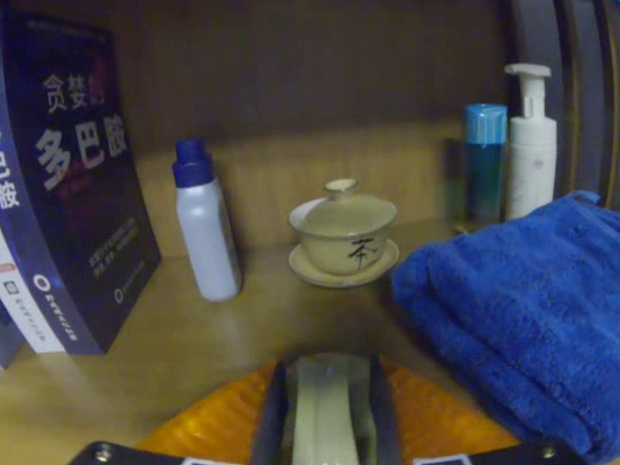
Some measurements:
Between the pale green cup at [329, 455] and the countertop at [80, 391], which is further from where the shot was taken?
The farther one is the countertop.
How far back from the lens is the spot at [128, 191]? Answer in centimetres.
Close to 31.1cm.
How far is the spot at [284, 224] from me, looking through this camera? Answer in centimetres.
It's 36.7cm away.
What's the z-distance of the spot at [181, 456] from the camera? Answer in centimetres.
Looks like 7.4cm.
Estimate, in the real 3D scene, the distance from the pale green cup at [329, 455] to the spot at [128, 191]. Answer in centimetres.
Estimated: 29.6cm.
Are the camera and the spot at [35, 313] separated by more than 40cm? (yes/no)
no
